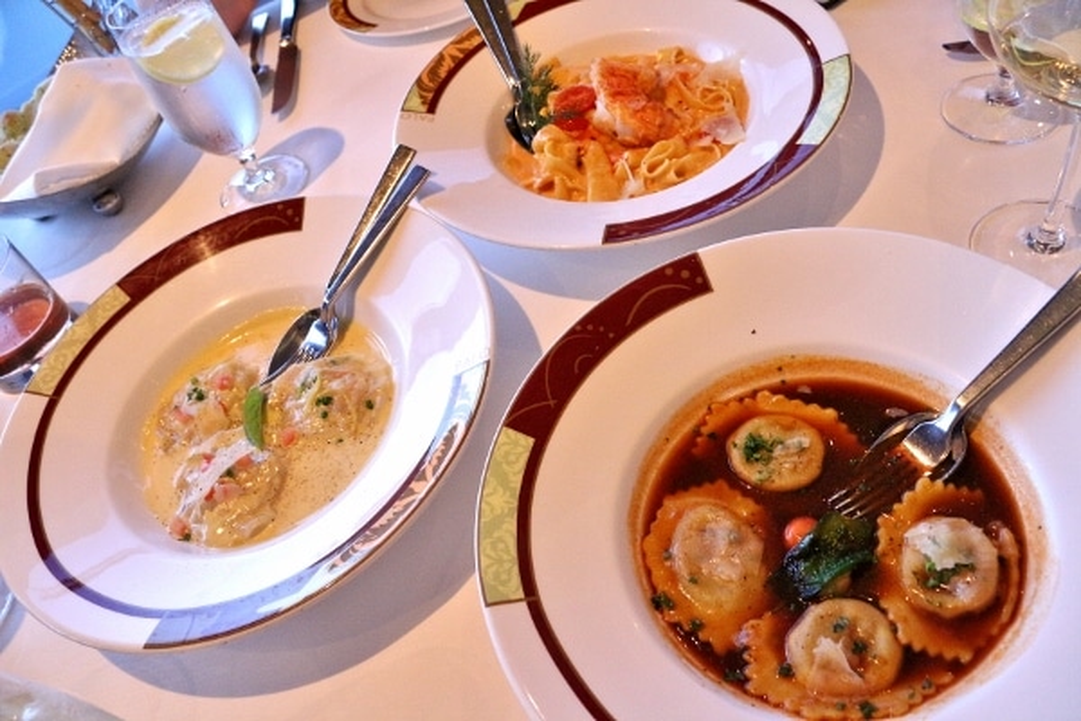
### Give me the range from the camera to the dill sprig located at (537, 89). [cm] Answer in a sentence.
The dill sprig located at (537, 89) sits 76.9 cm from the camera.

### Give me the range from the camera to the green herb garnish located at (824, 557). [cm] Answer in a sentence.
The green herb garnish located at (824, 557) sits 53.1 cm from the camera.

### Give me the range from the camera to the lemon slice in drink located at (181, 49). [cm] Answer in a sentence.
The lemon slice in drink located at (181, 49) sits 73.9 cm from the camera.

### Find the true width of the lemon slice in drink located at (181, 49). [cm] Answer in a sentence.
Side to side, the width of the lemon slice in drink located at (181, 49) is about 5.2 cm.

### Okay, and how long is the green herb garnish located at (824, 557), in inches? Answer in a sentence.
Taking its longest dimension, the green herb garnish located at (824, 557) measures about 2.1 in.

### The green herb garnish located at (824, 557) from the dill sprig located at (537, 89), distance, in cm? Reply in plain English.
Straight-line distance, the green herb garnish located at (824, 557) to the dill sprig located at (537, 89): 37.7 cm.

